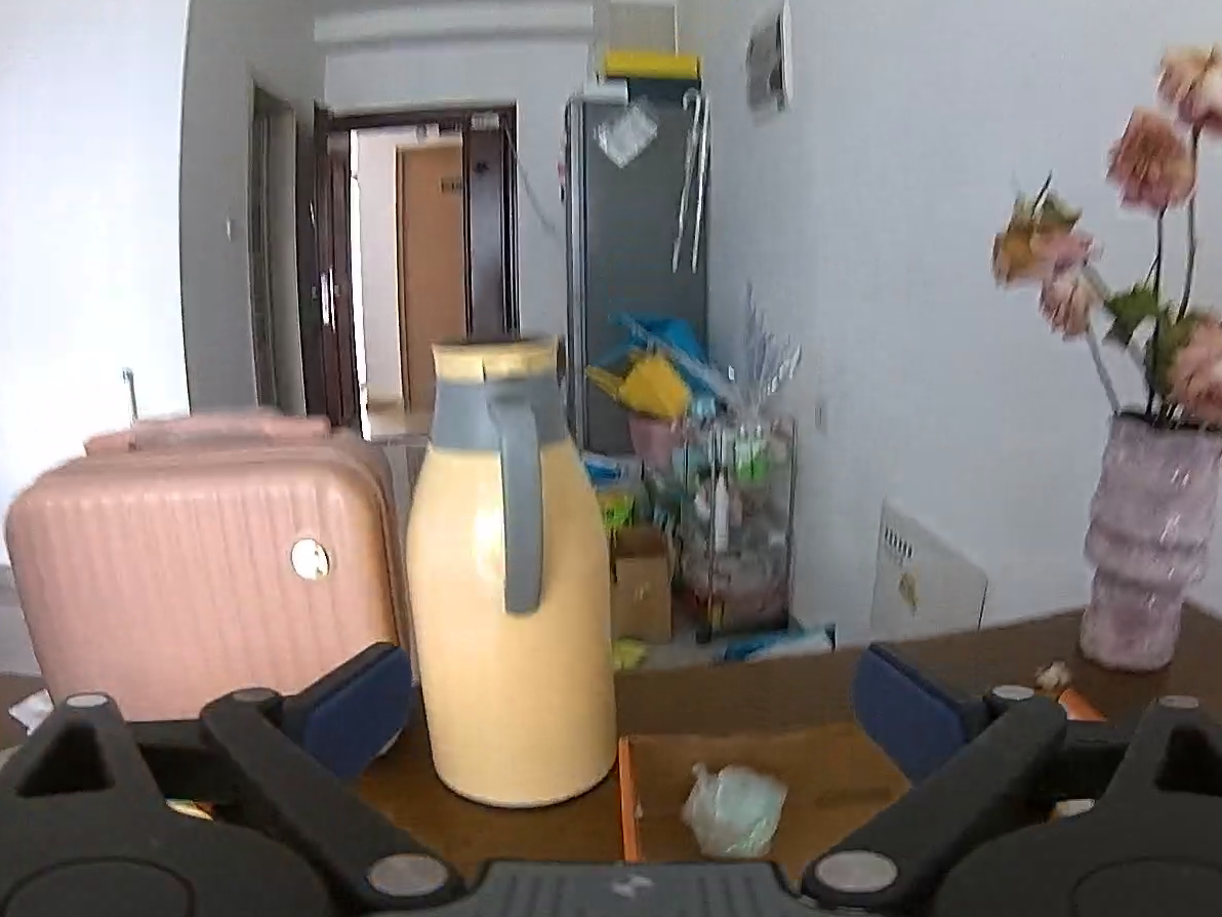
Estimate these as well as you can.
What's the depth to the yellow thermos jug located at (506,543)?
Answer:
411 millimeters
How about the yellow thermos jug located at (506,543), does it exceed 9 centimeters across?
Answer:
yes
